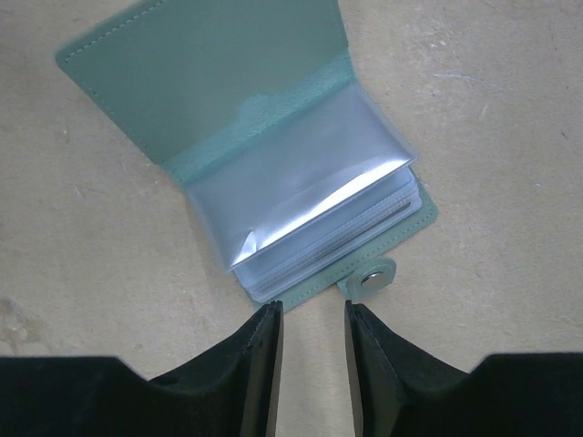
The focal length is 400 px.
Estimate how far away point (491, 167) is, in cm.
20.3
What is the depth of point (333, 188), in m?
0.168
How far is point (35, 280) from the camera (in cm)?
20.2
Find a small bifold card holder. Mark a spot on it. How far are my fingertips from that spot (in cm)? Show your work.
Where the fingertips would meet: pixel (313, 320), depth: about 14.6 cm
Small bifold card holder: pixel (219, 77), depth: about 16.3 cm
Forward = object depth - fingertip depth = 16.3 - 14.6 = 1.7 cm
Right of the fingertips: about -3.9 cm
Down from the fingertips: about -9.6 cm
Total distance = sqrt(forward^2 + right^2 + down^2) = sqrt(1.7^2 + (-3.9)^2 + (-9.6)^2) = 10.5 cm
